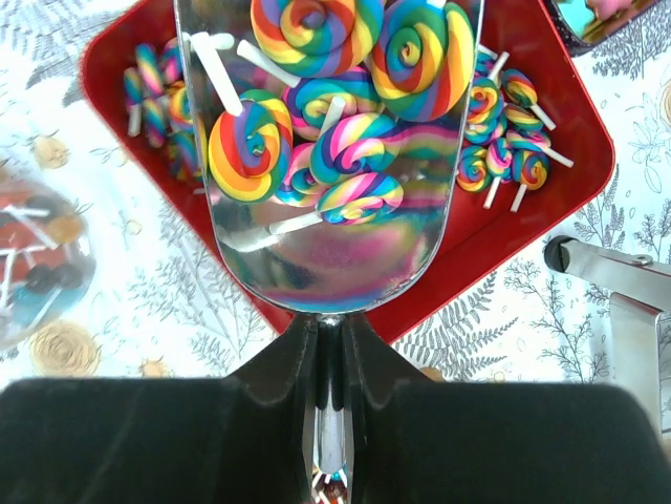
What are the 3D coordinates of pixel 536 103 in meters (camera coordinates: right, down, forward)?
(0.110, -0.084, 0.223)

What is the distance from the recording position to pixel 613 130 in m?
0.251

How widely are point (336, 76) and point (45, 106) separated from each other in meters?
0.200

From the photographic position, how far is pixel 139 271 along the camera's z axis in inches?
9.43

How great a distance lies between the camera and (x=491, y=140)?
23.6cm

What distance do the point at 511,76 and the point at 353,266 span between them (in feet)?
0.568

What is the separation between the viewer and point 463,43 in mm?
90

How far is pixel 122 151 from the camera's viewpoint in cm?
22.5

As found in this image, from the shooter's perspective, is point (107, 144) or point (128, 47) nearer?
point (128, 47)

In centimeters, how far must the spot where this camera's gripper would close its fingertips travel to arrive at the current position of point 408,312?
7.5

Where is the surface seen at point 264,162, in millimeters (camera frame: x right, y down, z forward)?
(-17, -23, 100)

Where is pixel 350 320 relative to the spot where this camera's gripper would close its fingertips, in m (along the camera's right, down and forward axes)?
(0.006, -0.001, -0.031)

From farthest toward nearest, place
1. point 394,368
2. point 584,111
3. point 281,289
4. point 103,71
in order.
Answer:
point 584,111 > point 103,71 > point 281,289 > point 394,368

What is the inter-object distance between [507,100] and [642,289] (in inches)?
4.77

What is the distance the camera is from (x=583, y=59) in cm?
24.0

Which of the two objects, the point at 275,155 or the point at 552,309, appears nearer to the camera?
the point at 275,155

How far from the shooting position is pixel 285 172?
103 mm

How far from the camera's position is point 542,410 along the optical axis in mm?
33

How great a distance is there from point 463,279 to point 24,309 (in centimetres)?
22.6

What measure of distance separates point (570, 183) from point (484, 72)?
7.7cm

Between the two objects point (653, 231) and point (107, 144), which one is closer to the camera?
point (107, 144)

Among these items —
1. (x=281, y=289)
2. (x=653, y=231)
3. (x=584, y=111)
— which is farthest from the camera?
(x=653, y=231)

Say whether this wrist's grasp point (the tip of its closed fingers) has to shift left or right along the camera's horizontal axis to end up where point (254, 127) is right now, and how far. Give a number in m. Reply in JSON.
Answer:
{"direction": "left", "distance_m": 0.018}

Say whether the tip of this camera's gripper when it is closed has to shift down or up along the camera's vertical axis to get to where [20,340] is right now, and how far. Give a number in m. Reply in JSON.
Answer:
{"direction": "down", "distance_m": 0.030}

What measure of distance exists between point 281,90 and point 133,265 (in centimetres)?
18.3

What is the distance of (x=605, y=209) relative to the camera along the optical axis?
0.261m

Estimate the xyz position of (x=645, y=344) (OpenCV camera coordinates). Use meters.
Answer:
(0.154, 0.044, 0.202)
